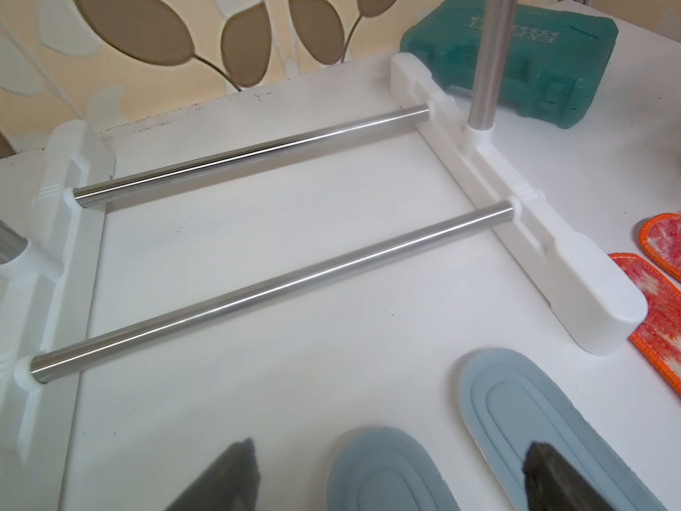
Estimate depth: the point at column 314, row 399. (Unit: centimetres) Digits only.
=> 23.3
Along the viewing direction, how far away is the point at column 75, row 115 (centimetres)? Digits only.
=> 49.1
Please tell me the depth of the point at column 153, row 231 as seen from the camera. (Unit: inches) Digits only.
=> 14.0
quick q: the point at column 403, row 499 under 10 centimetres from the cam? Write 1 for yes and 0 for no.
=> 0
